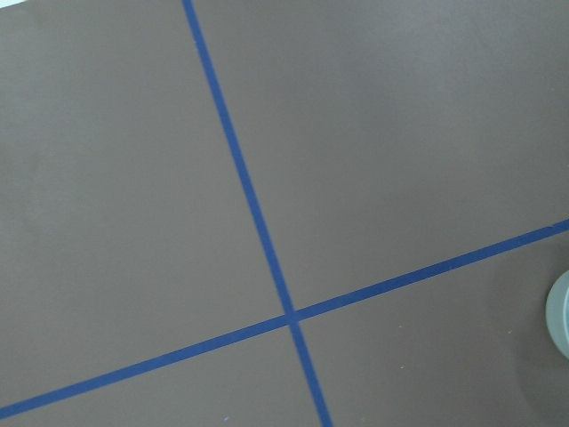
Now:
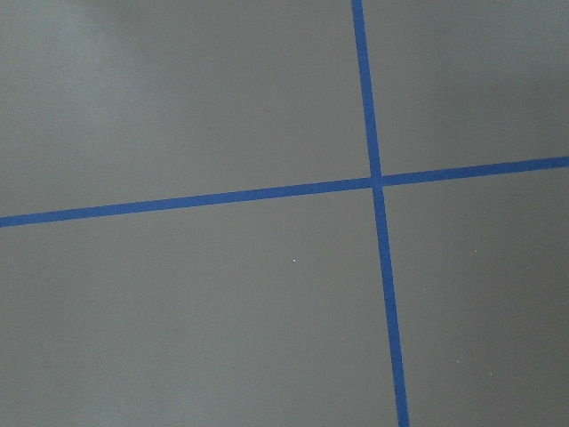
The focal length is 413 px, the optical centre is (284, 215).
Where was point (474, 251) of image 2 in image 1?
[400, 367]
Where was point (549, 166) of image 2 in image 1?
[450, 268]
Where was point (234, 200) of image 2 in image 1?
[151, 369]
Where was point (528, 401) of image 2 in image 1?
out of view
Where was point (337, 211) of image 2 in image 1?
[259, 356]
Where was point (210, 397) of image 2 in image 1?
out of view
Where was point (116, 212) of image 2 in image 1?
[27, 408]
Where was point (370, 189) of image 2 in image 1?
[287, 327]
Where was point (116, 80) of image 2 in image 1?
[5, 267]
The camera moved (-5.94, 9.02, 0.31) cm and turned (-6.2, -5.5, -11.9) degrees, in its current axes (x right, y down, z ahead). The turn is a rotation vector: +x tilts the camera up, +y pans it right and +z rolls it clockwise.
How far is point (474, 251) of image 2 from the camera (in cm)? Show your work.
In image 1: (400, 367)
Lens distortion: small
Corrected for the turn = (400, 367) rotated by (6.2, 5.5, 11.9) degrees = (409, 346)
Disparity in y = 346 - 251 = 95 px
Pixels from centre = 346 - 215 = 131 px
Depth = (focal length * move down - pixels from centre * move ahead) / disparity = (413 * 9.02 - 131 * 0.31) / 95 = (3725.26 - 40.61) / 95 = 3684.65 / 95 = 38.8 cm
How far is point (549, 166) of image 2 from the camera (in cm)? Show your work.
In image 1: (450, 268)
Lens distortion: small
Corrected for the turn = (450, 268) rotated by (6.2, 5.5, 11.9) degrees = (485, 263)
Disparity in y = 263 - 166 = 97 px
Pixels from centre = 263 - 215 = 48 px
Depth = (focal length * move down - pixels from centre * move ahead) / disparity = (413 * 9.02 - 48 * 0.31) / 97 = (3725.26 - 14.88) / 97 = 3710.38 / 97 = 38.3 cm
